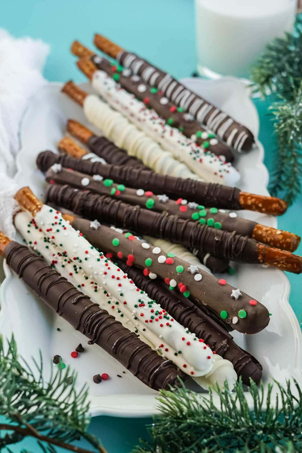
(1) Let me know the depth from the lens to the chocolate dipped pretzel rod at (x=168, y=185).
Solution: Maybe 441 millimetres.
